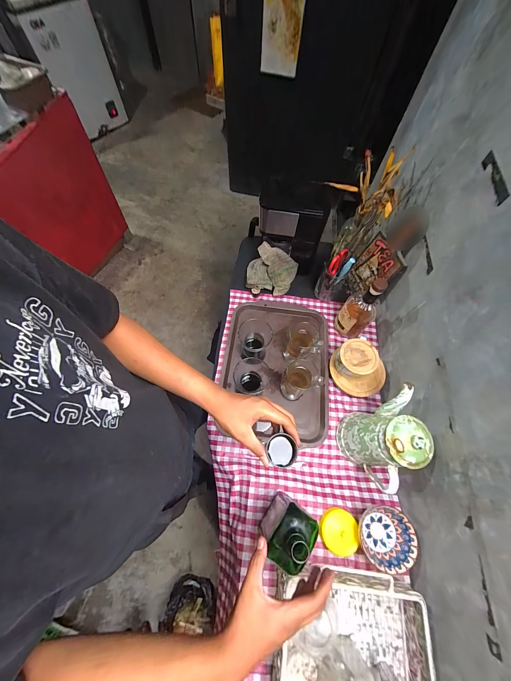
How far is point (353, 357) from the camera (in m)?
0.646
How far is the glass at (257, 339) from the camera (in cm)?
70.4
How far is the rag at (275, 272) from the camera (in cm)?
82.9
